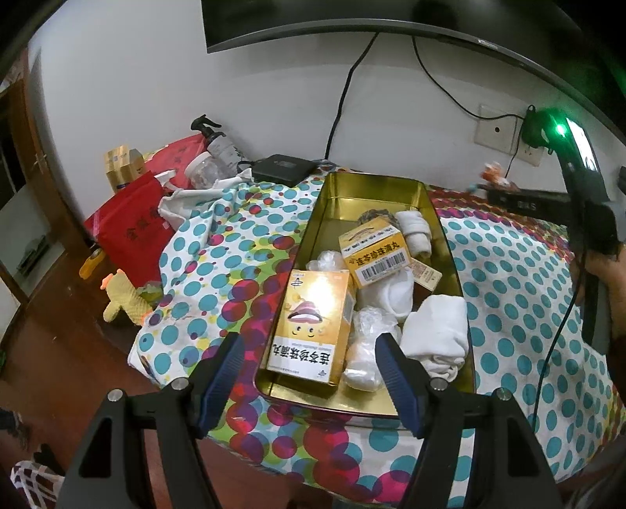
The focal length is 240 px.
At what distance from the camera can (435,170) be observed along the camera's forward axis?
417 millimetres

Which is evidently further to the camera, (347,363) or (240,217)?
(240,217)

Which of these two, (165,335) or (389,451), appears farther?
(165,335)

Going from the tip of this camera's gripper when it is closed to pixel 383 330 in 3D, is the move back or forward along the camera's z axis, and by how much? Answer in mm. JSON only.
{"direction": "forward", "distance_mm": 50}

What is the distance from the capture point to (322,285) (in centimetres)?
18.5

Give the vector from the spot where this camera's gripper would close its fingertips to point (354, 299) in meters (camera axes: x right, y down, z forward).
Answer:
(0.038, -0.010, 0.067)

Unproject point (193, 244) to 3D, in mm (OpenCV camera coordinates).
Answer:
(-181, -41, 343)

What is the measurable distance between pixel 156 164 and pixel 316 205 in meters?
0.468

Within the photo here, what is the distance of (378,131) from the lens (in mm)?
406

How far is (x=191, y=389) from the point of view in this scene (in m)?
0.069

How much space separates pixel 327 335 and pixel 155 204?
0.391 m

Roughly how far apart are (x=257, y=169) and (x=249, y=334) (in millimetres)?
350

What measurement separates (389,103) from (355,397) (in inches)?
18.58

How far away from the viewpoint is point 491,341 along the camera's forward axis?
0.196 m

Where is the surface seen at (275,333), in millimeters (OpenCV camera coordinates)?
(-26, 48, 179)

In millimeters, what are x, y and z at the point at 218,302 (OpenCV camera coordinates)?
(-103, 36, 259)

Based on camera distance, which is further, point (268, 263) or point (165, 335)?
point (268, 263)

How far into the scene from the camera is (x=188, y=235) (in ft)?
1.153

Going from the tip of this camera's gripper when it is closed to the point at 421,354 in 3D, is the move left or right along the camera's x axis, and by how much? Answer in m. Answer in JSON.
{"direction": "right", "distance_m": 0.081}

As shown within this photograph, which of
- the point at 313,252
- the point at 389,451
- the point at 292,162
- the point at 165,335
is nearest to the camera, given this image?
the point at 389,451

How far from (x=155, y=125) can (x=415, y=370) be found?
828mm

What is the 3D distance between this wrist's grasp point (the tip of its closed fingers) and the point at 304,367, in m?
0.043

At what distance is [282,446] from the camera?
15.3 centimetres

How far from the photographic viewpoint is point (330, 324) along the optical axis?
168 millimetres

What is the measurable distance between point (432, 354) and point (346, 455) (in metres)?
0.102

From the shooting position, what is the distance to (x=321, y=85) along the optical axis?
0.371m

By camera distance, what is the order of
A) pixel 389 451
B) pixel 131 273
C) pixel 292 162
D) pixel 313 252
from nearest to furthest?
1. pixel 389 451
2. pixel 313 252
3. pixel 131 273
4. pixel 292 162
